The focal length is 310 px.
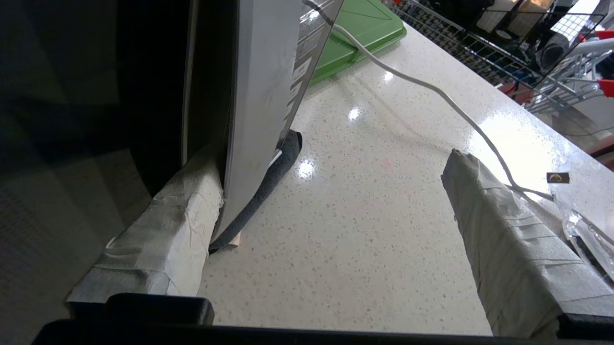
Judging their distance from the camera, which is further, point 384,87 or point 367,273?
point 384,87

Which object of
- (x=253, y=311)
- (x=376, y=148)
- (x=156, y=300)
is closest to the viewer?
(x=156, y=300)

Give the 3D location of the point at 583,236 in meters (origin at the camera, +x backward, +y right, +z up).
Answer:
(-0.422, 0.379, -0.087)

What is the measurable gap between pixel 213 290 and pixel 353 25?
431 millimetres

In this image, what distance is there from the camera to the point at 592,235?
1.402 ft

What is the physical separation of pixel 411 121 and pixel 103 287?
44.8 centimetres

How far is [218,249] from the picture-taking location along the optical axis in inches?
11.04

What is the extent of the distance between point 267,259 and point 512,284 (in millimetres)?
234

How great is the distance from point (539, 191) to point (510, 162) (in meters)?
0.056

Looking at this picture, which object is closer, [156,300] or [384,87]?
[156,300]

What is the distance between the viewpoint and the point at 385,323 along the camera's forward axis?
291mm

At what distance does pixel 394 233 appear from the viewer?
0.350 meters

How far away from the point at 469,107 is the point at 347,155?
254 millimetres

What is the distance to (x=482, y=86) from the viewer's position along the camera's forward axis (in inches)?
21.37

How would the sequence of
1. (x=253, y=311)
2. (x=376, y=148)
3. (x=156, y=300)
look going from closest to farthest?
(x=156, y=300)
(x=253, y=311)
(x=376, y=148)

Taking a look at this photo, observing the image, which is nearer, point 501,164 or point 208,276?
point 208,276

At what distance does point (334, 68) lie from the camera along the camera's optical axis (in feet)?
1.494

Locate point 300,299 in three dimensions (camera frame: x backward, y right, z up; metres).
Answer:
(-0.278, -0.008, -0.113)

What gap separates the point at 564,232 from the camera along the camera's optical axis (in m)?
0.419

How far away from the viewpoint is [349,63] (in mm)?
473

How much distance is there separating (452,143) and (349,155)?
0.574 feet

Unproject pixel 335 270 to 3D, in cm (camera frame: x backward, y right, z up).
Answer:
(-30.4, 2.6, -9.5)

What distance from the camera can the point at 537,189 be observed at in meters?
0.447
